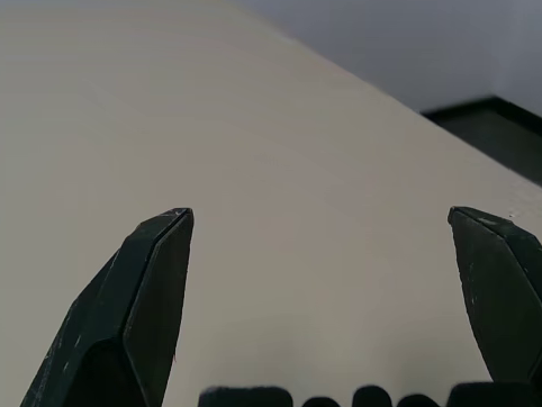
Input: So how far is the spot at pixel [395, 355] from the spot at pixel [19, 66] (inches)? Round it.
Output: 21 inches.
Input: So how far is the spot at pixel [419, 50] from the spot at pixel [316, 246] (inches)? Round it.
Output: 51 inches.
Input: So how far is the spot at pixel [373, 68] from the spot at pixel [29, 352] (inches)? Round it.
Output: 50 inches.
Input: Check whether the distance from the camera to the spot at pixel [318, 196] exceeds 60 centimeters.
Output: No.
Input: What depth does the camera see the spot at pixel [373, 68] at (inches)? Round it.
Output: 52 inches.
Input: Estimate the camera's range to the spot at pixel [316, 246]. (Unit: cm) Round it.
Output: 26 centimeters.
